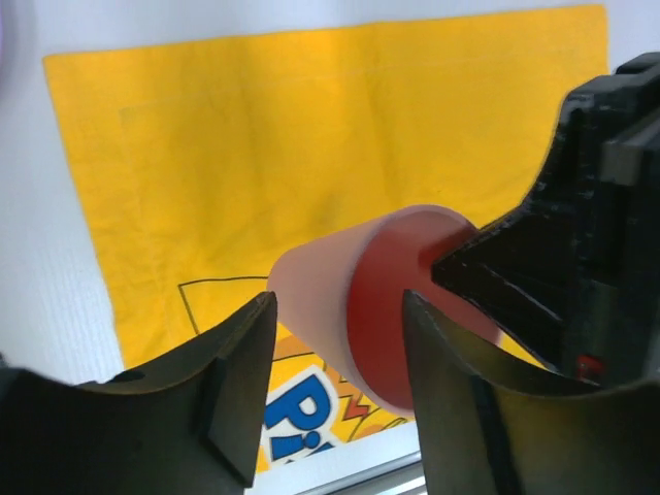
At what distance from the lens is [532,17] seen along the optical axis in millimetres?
406

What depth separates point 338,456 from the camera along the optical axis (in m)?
0.400

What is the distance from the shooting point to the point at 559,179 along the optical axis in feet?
0.405

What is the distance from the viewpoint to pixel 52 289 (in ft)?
1.067

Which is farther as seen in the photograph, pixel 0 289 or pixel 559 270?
pixel 0 289

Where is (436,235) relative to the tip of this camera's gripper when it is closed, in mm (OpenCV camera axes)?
(47, -25, 41)

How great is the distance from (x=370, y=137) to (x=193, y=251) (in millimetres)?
190

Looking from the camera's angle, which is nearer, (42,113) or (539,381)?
(539,381)

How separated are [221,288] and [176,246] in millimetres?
52

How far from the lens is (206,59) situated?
0.336 metres

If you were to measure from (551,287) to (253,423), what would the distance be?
0.113m

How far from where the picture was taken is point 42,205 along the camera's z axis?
12.52 inches

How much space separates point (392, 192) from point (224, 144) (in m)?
0.159

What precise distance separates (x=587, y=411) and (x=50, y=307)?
0.387 meters

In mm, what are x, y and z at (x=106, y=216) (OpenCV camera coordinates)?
(-188, -26, 329)

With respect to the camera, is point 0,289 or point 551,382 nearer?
point 551,382

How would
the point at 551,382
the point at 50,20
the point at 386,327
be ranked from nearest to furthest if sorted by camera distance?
the point at 551,382 < the point at 386,327 < the point at 50,20

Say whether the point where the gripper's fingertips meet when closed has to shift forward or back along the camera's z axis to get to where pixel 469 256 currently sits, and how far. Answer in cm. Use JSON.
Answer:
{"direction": "forward", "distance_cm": 2.7}

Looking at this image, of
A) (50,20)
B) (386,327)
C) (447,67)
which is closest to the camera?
(386,327)

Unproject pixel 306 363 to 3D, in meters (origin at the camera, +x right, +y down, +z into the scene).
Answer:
(-0.027, 0.109, 0.382)

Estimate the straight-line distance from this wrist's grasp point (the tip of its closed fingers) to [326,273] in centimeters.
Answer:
2.6

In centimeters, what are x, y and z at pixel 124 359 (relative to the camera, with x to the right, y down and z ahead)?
(-18.1, 9.5, 34.2)

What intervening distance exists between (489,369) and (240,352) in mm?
55

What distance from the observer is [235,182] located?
1.151 feet

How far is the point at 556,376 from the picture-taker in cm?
7.2

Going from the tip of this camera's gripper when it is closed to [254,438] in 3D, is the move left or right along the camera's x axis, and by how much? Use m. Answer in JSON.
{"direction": "left", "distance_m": 0.023}

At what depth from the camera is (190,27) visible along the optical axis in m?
0.332
